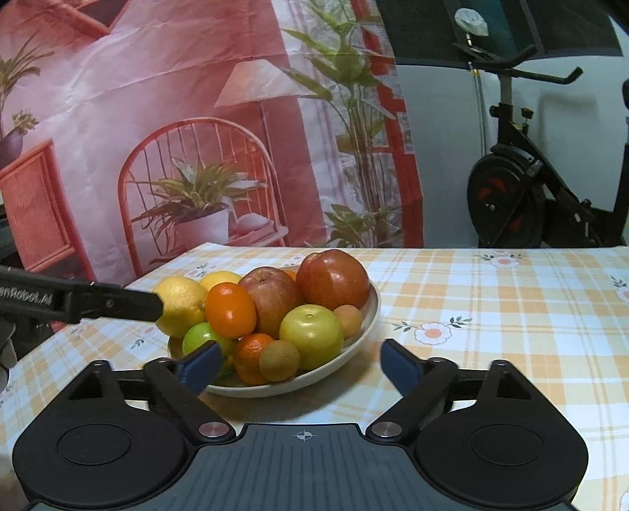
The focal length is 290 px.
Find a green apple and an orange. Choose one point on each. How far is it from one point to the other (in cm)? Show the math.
Green apple: pixel (313, 329), depth ≈ 19.6 cm
Orange: pixel (230, 307), depth ≈ 20.1 cm
Offset across the image ≈ 5.9 cm
Depth offset = 20.1 - 19.6 = 0.5 cm
Distance = √(offset across the image² + depth offset²) = √(5.9² + 0.5²) = 5.9 cm
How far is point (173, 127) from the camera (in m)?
0.595
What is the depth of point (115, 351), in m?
0.300
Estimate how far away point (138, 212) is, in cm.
62.6
